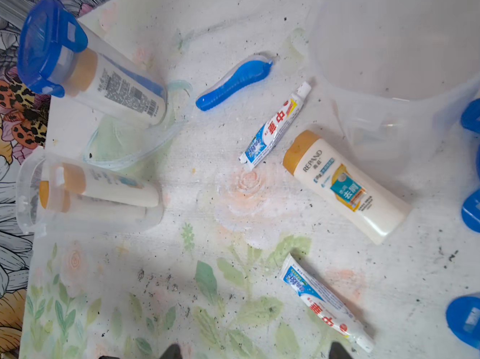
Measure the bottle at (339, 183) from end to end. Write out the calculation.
Real span ≈ 11.8 cm
Edge pixels: (290, 146), (396, 227)
Span in the image = √((396 − 290)² + (227 − 146)²) = 133 px
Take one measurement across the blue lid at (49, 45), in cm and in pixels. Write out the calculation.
Real span ≈ 8.2 cm
Edge pixels: (29, 88), (66, 11)
Span in the image = √((66 − 29)² + (88 − 11)²) = 85 px
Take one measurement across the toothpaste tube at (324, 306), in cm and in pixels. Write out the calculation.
Real span ≈ 2.4 cm
Edge pixels: (317, 315), (335, 296)
Span in the image = √((335 − 317)² + (315 − 296)²) = 26 px
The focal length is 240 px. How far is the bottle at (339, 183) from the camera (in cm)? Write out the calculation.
Distance from the camera = focal length × real span / span in the image = 240 × 11.8 / 133 = 21.3 cm
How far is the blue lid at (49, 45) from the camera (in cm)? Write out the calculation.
Distance from the camera = focal length × real span / span in the image = 240 × 8.2 / 85 = 23.2 cm
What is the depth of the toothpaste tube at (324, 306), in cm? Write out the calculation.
Distance from the camera = focal length × real span / span in the image = 240 × 2.4 / 26 = 22.2 cm
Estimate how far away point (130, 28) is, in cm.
42.2
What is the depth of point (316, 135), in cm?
23.8
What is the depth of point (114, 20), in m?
0.445
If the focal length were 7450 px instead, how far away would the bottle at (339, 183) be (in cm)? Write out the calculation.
Distance from the camera = focal length × real span / span in the image = 7450 × 11.8 / 133 = 661.0 cm
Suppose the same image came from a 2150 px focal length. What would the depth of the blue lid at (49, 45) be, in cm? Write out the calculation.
Distance from the camera = focal length × real span / span in the image = 2150 × 8.2 / 85 = 207.4 cm
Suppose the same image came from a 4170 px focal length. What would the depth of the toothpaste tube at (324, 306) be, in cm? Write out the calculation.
Distance from the camera = focal length × real span / span in the image = 4170 × 2.4 / 26 = 384.9 cm
